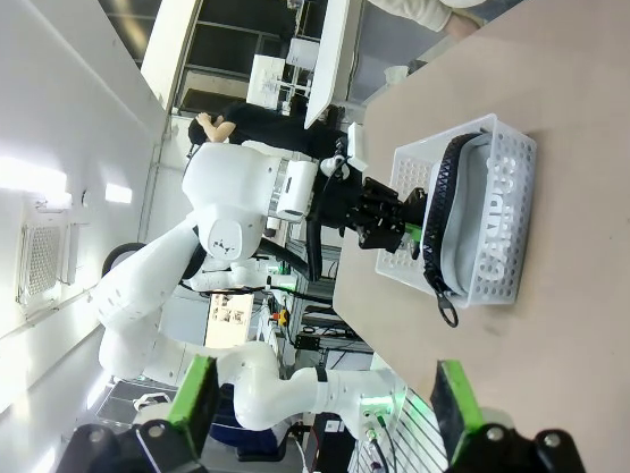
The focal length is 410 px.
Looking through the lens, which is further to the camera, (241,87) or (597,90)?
(241,87)

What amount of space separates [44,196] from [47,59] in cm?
94.5

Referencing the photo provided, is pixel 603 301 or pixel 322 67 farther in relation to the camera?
pixel 322 67

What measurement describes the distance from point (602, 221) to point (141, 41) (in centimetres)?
606.7

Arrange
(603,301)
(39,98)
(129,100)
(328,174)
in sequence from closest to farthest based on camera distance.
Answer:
(603,301)
(328,174)
(39,98)
(129,100)

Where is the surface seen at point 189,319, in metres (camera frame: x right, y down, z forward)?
(-1.609, 1.062, 5.009)

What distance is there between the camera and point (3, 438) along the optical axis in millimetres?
1970

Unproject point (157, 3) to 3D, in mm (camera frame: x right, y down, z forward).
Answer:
(-2229, -3341, 4909)

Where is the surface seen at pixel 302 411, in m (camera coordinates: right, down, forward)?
(-0.028, 0.415, 0.915)

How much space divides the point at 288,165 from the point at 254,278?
201.2cm

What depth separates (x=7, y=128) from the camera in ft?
5.743

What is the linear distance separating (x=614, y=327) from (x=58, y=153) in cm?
309.3

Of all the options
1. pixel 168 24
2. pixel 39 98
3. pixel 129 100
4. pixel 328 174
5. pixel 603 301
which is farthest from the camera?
pixel 168 24

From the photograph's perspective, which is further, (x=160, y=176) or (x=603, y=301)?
(x=160, y=176)

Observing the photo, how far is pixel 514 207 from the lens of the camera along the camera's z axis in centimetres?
42.3

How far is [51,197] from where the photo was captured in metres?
2.486

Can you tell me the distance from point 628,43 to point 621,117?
79 millimetres

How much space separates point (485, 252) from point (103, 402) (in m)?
4.787

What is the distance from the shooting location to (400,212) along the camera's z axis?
57.6 cm

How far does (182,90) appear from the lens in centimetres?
552.2

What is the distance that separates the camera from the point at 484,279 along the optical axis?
413 millimetres

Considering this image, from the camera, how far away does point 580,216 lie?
0.350m

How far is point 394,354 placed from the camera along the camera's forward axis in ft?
2.369
